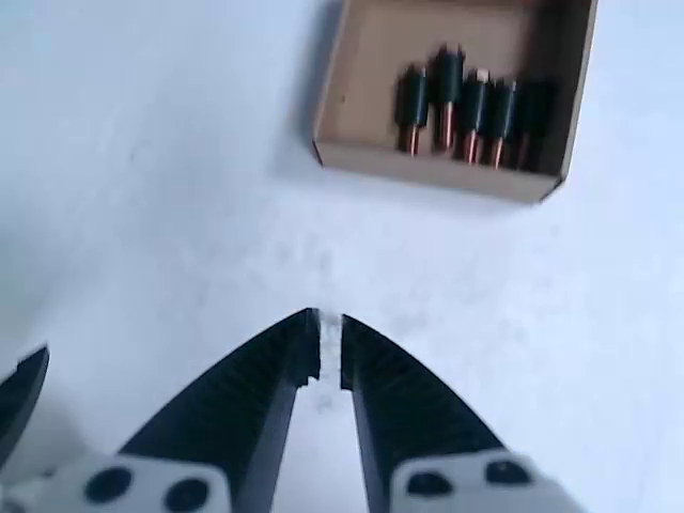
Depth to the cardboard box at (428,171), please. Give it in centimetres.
29.9 centimetres
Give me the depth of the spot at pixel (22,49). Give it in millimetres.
385 millimetres
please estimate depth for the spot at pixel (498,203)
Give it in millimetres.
322 millimetres
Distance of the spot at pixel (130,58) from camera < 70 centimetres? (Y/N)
Y
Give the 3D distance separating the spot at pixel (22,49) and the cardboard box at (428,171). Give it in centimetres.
34.2 centimetres
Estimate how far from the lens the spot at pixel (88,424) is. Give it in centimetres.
32.4 centimetres
